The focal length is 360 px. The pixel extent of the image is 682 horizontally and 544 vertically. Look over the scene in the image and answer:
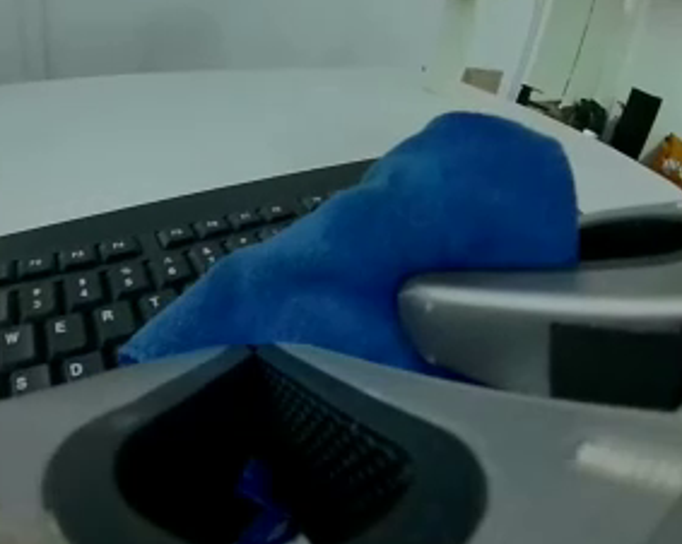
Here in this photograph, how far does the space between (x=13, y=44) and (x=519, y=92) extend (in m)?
1.83

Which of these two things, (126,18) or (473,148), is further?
(126,18)

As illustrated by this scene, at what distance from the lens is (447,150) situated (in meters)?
0.12

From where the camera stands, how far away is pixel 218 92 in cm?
41.2

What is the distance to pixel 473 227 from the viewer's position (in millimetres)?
110

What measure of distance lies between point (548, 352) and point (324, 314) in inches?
2.37

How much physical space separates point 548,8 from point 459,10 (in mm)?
1367

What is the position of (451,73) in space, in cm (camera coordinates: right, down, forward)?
(21.1, -33.3, 58.2)

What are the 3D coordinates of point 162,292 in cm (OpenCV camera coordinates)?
(-7.2, 1.1, 14.2)

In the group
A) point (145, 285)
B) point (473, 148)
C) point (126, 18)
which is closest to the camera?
point (473, 148)

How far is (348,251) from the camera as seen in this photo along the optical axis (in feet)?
0.38

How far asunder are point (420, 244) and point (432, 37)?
1.11 m

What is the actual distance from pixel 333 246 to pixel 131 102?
1.217ft

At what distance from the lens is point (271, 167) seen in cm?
29.4

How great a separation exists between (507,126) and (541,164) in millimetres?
18

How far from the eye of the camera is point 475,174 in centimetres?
11.2

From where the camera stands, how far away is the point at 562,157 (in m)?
0.11

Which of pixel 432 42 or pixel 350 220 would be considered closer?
pixel 350 220

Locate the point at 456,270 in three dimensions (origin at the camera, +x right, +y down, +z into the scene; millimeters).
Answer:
(34, 0, 113)

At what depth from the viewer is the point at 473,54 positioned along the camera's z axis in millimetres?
1181

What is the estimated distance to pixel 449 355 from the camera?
10.6cm

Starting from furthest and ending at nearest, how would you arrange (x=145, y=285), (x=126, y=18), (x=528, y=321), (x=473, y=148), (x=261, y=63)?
(x=261, y=63) > (x=126, y=18) > (x=145, y=285) > (x=473, y=148) > (x=528, y=321)

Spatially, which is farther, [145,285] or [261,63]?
[261,63]
